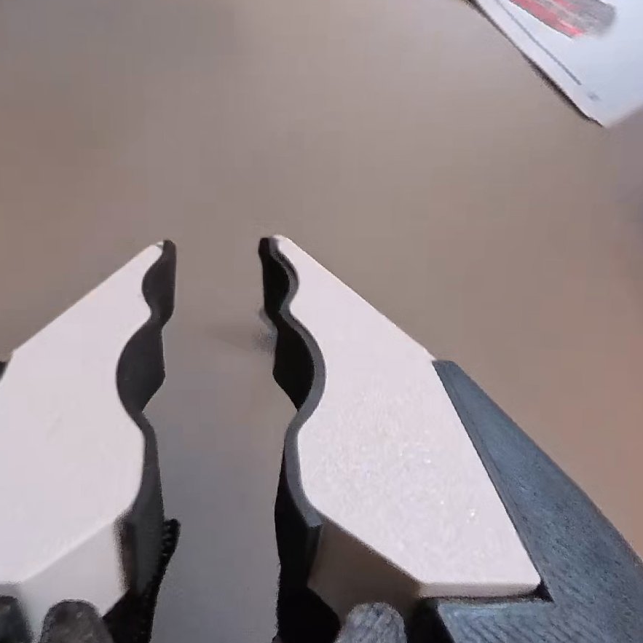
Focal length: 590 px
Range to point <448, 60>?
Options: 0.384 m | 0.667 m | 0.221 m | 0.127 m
0.221 m

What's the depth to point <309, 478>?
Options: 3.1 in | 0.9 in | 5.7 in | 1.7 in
3.1 in

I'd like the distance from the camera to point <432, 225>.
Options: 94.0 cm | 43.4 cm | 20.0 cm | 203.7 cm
20.0 cm

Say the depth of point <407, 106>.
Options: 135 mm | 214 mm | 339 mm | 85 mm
214 mm

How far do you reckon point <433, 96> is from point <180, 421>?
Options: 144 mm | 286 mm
144 mm

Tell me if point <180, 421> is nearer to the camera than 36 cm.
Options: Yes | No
Yes

